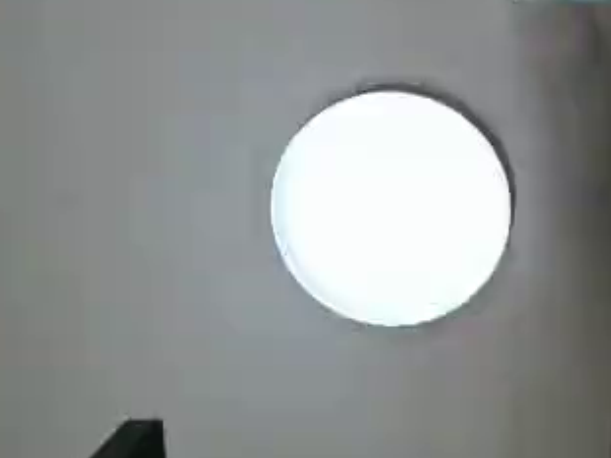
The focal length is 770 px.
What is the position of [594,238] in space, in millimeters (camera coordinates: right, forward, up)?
(229, 580, -8)

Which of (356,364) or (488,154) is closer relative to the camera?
(488,154)

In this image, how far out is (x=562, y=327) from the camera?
0.604 meters

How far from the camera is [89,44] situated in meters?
0.612

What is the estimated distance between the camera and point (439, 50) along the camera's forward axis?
565mm

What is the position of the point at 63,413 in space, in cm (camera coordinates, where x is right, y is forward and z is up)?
(-20.3, 70.4, -15.7)

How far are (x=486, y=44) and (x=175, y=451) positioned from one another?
434 millimetres

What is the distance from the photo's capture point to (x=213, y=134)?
24.18 inches

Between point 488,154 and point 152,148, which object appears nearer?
point 488,154

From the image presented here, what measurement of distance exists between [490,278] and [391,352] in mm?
104

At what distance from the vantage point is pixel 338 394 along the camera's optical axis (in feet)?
2.149

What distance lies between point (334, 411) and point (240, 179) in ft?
0.696

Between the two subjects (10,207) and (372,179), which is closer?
(372,179)

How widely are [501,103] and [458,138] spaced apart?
0.043 meters

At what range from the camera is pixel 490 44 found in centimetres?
55.6

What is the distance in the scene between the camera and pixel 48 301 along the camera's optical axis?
26.68 inches

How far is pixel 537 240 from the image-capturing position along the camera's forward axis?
1.935 ft

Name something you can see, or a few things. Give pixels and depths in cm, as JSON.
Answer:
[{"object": "pale plate", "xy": [395, 205], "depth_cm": 60.0}]
